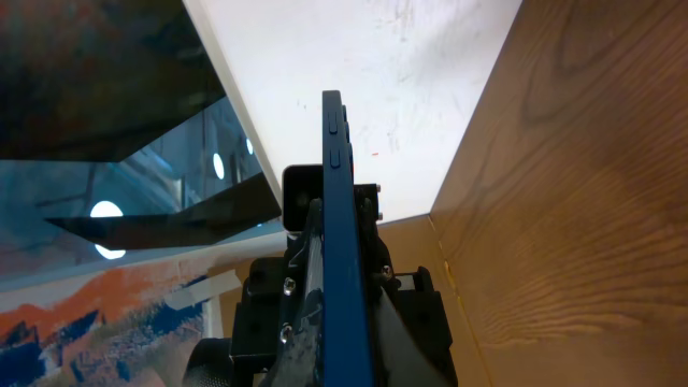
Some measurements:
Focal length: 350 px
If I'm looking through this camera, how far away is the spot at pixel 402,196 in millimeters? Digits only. 806
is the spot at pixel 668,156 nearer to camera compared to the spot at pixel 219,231 yep
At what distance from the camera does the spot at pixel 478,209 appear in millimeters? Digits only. 630
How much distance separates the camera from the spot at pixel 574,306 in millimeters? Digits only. 425
